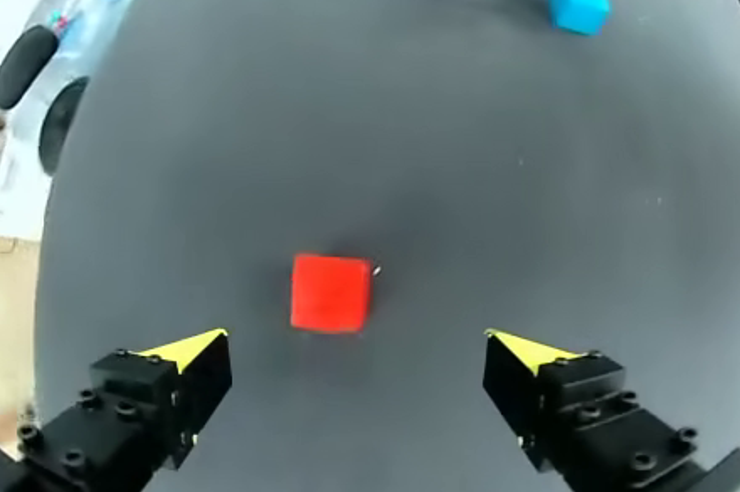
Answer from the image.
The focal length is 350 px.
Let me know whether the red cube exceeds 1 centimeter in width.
yes
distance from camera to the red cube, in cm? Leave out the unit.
14.8
